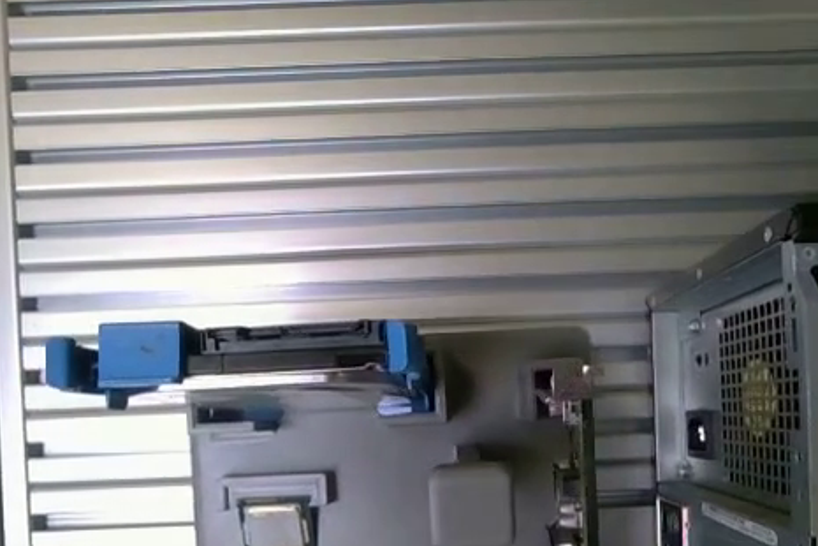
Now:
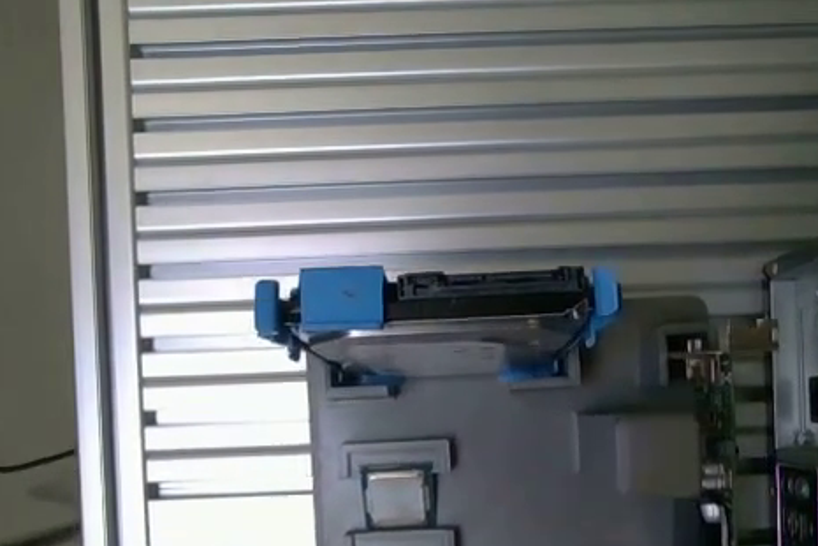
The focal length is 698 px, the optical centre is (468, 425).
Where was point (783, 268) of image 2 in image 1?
[660, 301]
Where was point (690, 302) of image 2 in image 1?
[573, 333]
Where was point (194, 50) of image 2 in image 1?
[77, 82]
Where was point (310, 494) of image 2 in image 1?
[193, 526]
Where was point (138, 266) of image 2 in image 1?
[21, 299]
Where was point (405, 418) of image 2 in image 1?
[284, 451]
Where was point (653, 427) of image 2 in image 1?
[464, 478]
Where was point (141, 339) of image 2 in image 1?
[25, 371]
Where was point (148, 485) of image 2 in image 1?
[34, 516]
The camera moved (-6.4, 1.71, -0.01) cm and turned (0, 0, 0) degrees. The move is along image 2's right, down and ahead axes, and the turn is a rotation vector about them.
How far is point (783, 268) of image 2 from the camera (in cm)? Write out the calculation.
Match in image 1: (660, 301)
Lens distortion: small
Without the rotation = (660, 301) rotated by (0, 0, 0) degrees = (660, 301)
Parallax in x = 660 - 783 = -123 px
Pixels from centre = 660 - 468 = 192 px
Depth = (focal length * move right - pixels from centre * move ahead) / parallax = (698 * (-6.4) - 192 * (-0.01)) / (-123) = (-4467.2 - (-1.92)) / (-123) = -4465.28 / (-123) = 36.3 cm
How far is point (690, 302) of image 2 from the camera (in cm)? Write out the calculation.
Match in image 1: (573, 333)
Lens distortion: small
Without the rotation = (573, 333) rotated by (0, 0, 0) degrees = (573, 333)
Parallax in x = 573 - 690 = -117 px
Pixels from centre = 573 - 468 = 105 px
Depth = (focal length * move right - pixels from centre * move ahead) / parallax = (698 * (-6.4) - 105 * (-0.01)) / (-117) = (-4467.2 - (-1.05)) / (-117) = -4466.15 / (-117) = 38.2 cm
